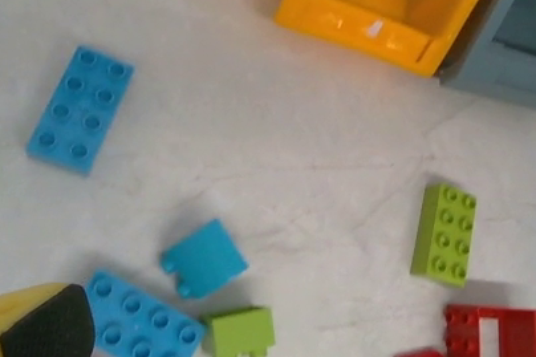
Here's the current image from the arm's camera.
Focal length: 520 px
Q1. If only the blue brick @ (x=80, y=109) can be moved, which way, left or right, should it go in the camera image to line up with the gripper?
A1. Right

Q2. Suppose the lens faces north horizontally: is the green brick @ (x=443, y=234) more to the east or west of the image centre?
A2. East

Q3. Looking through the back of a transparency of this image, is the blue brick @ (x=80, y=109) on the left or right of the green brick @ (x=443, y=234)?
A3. Right

